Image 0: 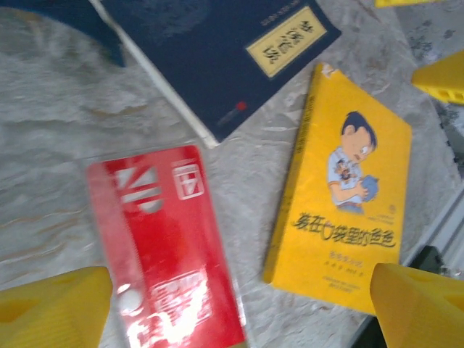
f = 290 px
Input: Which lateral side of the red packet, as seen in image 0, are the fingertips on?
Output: right
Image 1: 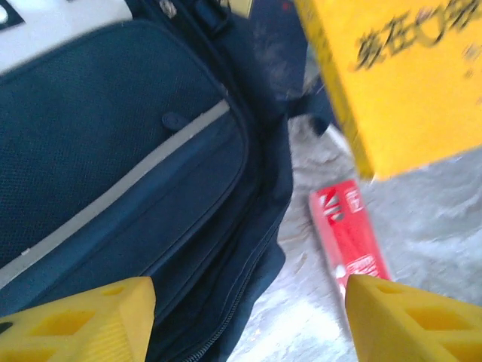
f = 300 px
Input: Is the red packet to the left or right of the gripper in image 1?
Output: right
